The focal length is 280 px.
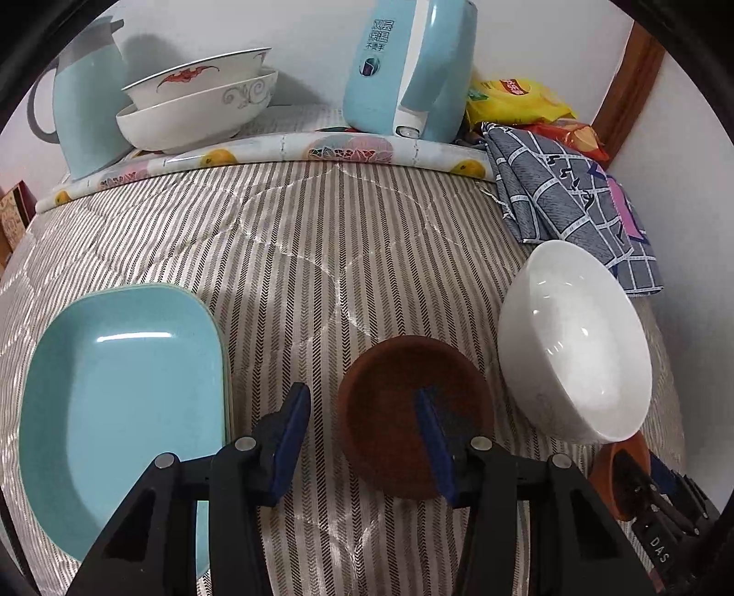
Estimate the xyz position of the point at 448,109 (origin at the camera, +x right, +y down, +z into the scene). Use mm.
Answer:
(90, -220, 227)

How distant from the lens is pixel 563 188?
0.578ft

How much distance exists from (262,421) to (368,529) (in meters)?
0.078

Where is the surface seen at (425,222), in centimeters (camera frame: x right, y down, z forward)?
(5.0, -7.7, 21.2)

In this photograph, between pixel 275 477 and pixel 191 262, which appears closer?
pixel 275 477

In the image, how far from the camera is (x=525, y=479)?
6.1 centimetres

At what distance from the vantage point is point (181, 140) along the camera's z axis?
18.8cm

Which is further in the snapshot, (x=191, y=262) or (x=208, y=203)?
(x=208, y=203)

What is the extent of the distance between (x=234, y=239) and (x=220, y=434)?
13.9 centimetres

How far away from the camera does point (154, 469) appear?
0.057 m

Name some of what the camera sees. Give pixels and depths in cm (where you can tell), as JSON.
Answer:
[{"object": "blue jug", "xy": [87, 106]}, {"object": "brown bowl", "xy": [390, 394], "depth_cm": 12.3}, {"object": "white bowl", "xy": [574, 339], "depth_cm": 15.3}, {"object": "light blue plate", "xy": [124, 399]}, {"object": "blue kettle", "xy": [408, 69]}]

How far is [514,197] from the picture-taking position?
213 millimetres

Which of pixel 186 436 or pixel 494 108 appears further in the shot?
pixel 494 108

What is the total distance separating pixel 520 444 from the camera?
13.5cm

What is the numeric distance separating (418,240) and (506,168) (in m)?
0.126

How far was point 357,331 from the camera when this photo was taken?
0.517ft

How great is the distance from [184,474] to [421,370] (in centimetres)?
10.6

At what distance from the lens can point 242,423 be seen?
0.125 metres
